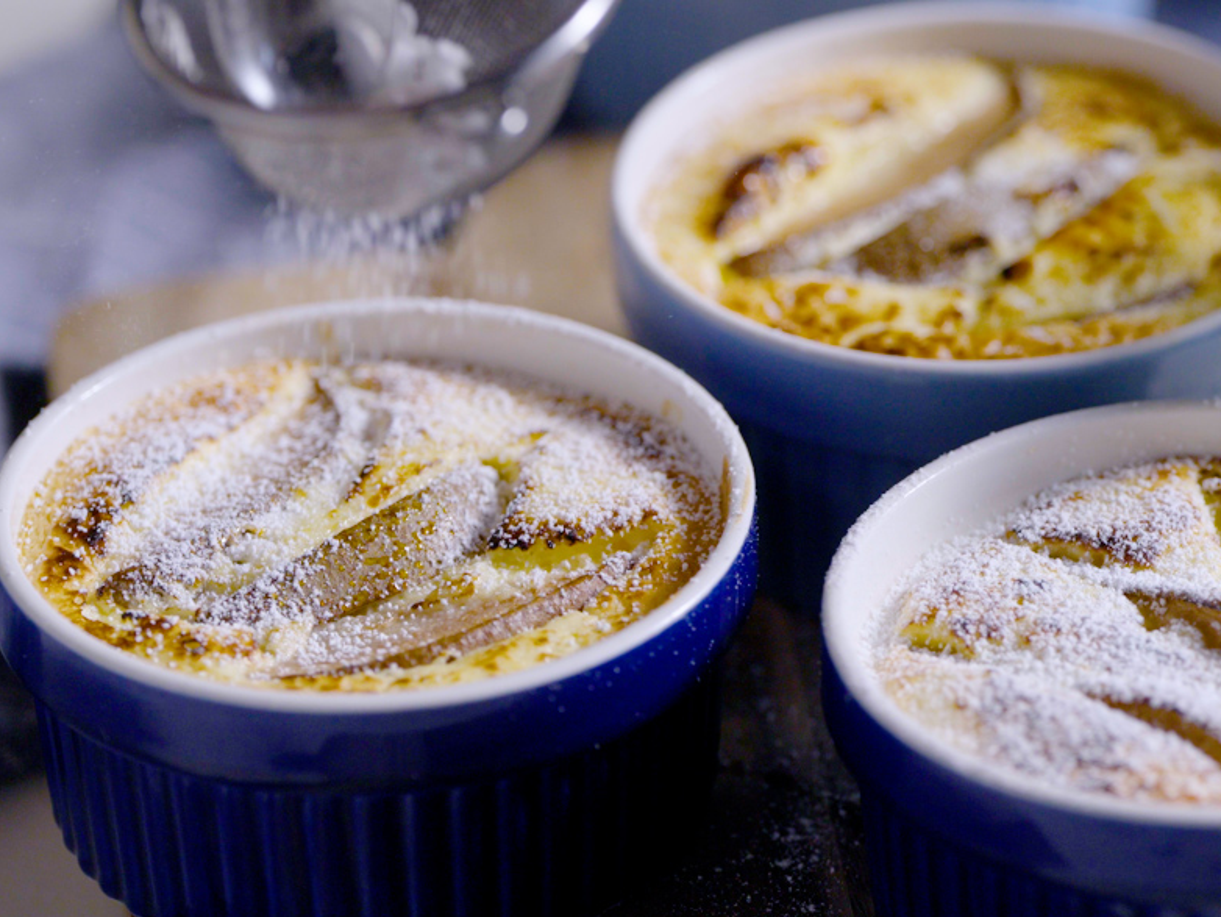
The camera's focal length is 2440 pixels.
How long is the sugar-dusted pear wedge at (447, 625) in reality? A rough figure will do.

~5 centimeters.

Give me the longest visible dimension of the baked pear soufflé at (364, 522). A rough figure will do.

~10 centimeters.

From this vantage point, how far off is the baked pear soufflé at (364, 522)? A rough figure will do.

~34 centimeters.

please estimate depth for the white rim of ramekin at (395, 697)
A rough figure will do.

~30 centimeters.

